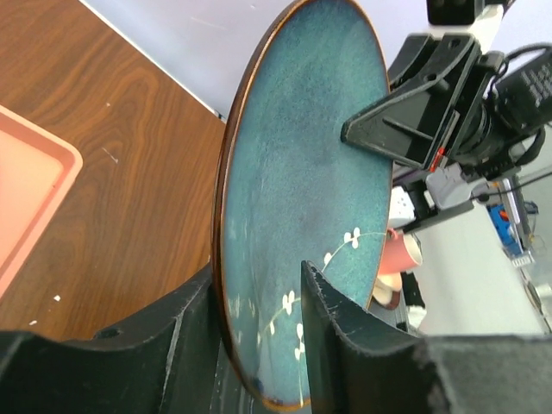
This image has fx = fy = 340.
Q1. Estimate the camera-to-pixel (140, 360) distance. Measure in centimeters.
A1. about 5 cm

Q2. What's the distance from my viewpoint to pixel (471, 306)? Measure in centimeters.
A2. about 186 cm

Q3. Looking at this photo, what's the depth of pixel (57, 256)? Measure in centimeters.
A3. about 32 cm

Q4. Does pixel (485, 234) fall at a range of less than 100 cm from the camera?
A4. no

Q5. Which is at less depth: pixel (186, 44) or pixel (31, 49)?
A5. pixel (31, 49)

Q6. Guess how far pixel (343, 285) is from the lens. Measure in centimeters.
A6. about 24 cm

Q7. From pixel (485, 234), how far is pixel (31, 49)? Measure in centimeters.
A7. about 220 cm

